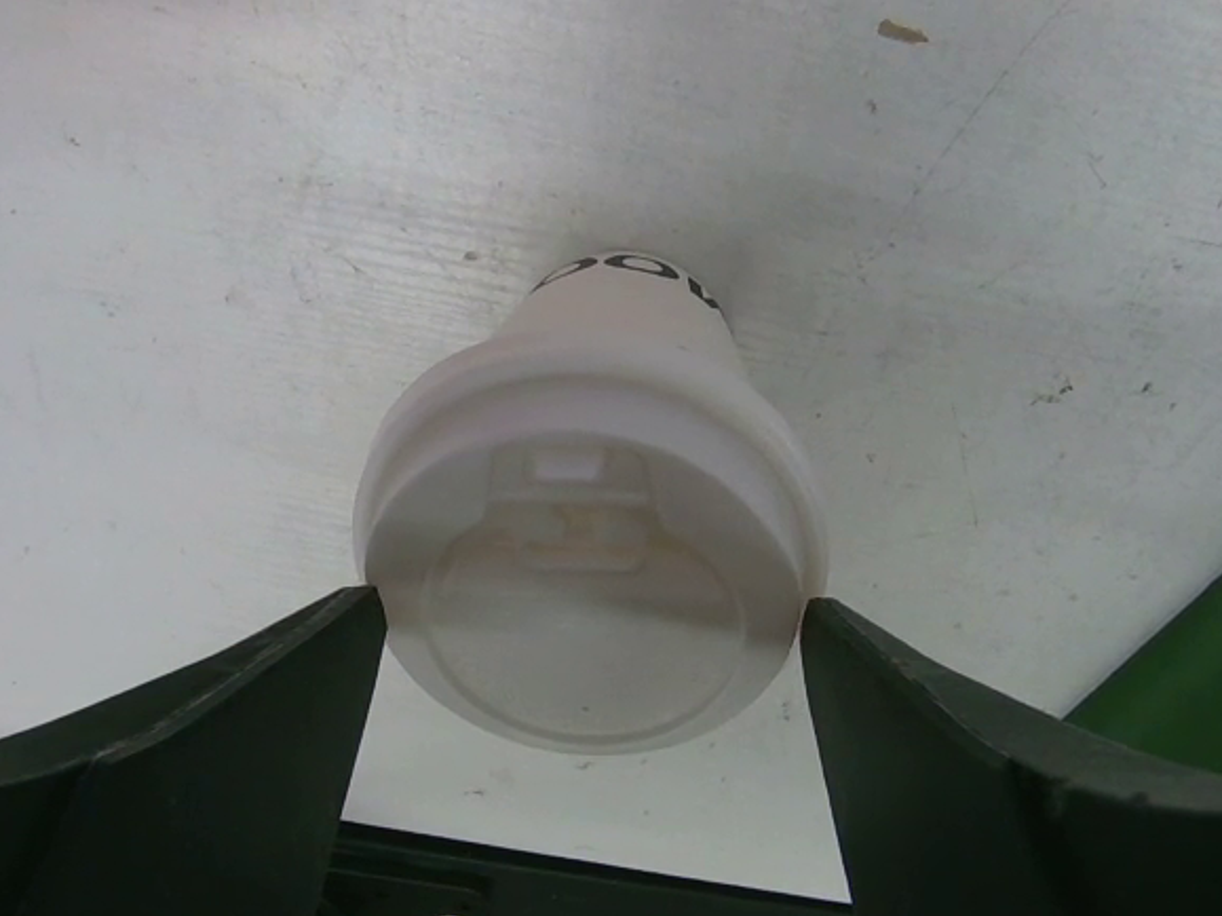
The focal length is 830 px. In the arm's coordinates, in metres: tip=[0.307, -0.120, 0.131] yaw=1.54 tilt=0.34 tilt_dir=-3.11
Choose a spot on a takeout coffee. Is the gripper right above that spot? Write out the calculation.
Takeout coffee: pixel (589, 566)
Going straight down, the gripper lands at: (588, 608)
Error right in the picture ≈ 0.001 m
Error up in the picture ≈ 0.009 m
Picture right, in the arm's axes = (cos(yaw), sin(yaw)) = (cos(1.54), sin(1.54)) = (0.031, 1.000)
Picture up, in the arm's axes = (-sin(yaw), cos(yaw)) = (-1.000, 0.031)
Move = error right × picture right + error up × picture up = 0.001 × (0.031, 1.000) + 0.009 × (-1.000, 0.031) = (-0.009, 0.001) m
Goal = tip + move = (0.307, -0.120) + (-0.009, 0.001) = (0.298, -0.119) m
Distance to move = √((-0.009)² + 0.001²) = 0.009 m
Lined up (within 0.02 m)? 0.009 < 0.02, so yes
